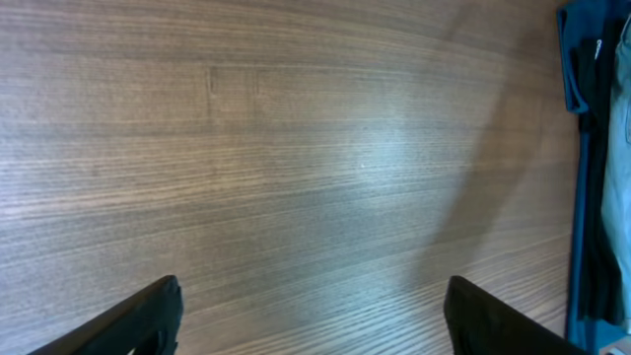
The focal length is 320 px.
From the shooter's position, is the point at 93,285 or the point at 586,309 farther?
the point at 586,309

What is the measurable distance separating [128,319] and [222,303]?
196 millimetres

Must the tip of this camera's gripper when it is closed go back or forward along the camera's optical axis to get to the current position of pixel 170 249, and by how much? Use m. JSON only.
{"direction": "forward", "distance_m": 0.135}

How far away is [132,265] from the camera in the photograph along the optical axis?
219 mm

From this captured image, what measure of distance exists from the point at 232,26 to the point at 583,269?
0.65 metres

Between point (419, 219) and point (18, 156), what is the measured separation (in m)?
0.34

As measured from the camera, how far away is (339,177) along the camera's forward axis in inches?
11.74

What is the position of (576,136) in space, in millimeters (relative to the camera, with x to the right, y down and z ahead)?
(433, -70, 526)

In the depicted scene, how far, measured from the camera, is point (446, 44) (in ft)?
1.18

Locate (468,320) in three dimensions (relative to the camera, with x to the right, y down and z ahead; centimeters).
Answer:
(3.9, 3.6, 8.1)

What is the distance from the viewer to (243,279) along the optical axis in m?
0.26

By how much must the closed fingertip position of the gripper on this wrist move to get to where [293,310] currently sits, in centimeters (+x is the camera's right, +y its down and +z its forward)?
(-1.9, 8.2, 18.7)

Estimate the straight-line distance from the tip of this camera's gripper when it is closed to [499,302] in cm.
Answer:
4.9

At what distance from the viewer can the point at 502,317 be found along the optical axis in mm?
69

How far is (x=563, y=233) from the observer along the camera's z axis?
52.2 cm

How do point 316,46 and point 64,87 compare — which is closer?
point 64,87

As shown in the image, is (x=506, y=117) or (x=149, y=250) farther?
(x=506, y=117)

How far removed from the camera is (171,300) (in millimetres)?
89

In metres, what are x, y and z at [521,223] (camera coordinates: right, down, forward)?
(0.294, 0.064, 0.456)

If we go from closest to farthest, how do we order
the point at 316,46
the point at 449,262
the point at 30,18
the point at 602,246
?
the point at 30,18 < the point at 316,46 < the point at 449,262 < the point at 602,246

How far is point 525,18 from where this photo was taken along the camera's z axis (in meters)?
0.43

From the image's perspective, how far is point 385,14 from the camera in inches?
12.37

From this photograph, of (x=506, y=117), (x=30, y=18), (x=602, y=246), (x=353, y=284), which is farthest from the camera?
(x=602, y=246)

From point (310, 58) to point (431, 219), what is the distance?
220mm

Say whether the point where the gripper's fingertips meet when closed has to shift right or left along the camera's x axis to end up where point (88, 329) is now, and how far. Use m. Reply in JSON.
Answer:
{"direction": "left", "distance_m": 0.044}

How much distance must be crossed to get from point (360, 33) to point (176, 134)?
0.19 meters

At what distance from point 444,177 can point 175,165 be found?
0.938ft
